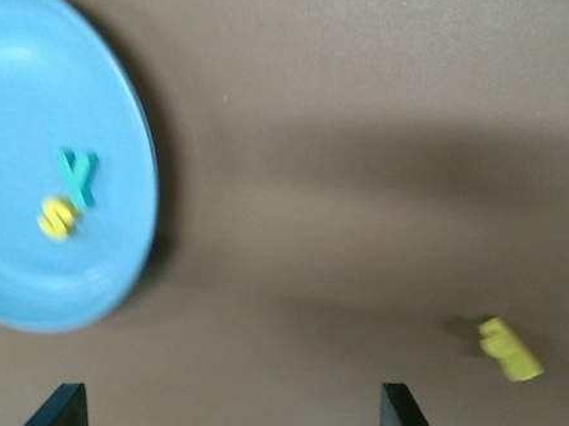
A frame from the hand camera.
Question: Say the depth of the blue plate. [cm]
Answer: roughly 27.9 centimeters

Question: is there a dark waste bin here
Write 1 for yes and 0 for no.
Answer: 0

